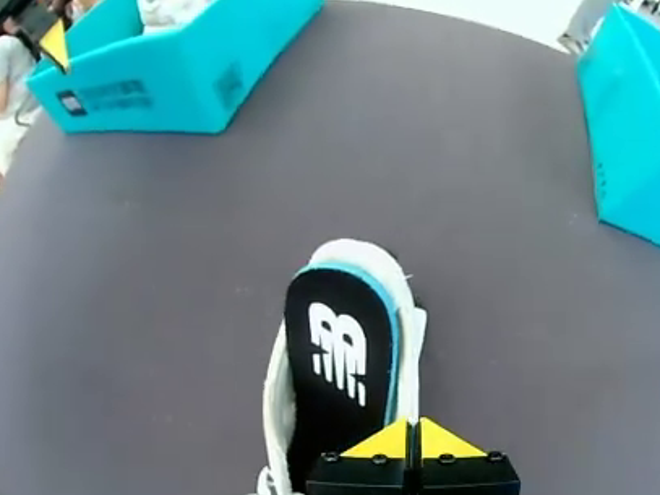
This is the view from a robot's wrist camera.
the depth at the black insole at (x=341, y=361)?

Approximately 16.7 centimetres.

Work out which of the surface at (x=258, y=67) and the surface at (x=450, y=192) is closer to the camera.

The nearer one is the surface at (x=450, y=192).

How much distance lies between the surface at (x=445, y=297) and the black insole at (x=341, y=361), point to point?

Close to 12.7 centimetres.

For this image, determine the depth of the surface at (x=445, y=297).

Around 25.8 centimetres.

